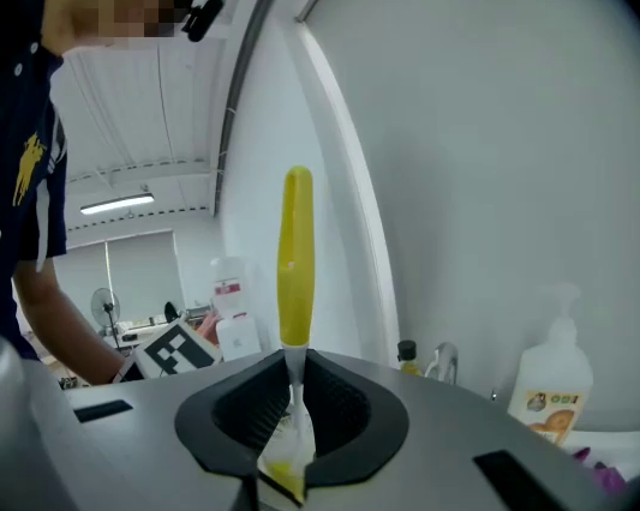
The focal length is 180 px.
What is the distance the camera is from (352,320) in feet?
1.598

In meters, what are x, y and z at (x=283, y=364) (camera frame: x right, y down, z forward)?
(-0.020, 0.062, 0.092)

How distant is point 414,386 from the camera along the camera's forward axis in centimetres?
6.5

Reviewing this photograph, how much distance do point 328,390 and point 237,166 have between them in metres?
1.773

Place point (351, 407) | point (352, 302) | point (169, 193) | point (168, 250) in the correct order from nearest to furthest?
point (351, 407), point (352, 302), point (169, 193), point (168, 250)

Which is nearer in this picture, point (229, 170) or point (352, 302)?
point (352, 302)

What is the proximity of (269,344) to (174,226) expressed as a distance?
11.017ft

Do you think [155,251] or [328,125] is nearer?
[328,125]

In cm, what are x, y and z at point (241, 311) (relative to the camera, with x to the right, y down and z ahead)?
(-56.7, 41.1, 121.8)

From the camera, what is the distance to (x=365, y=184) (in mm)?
492

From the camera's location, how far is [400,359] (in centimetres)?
29.6

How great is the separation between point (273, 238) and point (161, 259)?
3.576 m

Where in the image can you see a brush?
[297, 257]

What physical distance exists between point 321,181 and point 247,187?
0.896 meters

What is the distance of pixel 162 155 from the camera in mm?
1635

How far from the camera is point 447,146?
29.8 centimetres

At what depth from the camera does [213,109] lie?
4.106 ft

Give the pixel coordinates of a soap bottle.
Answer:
(550,385)

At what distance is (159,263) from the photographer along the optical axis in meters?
2.878
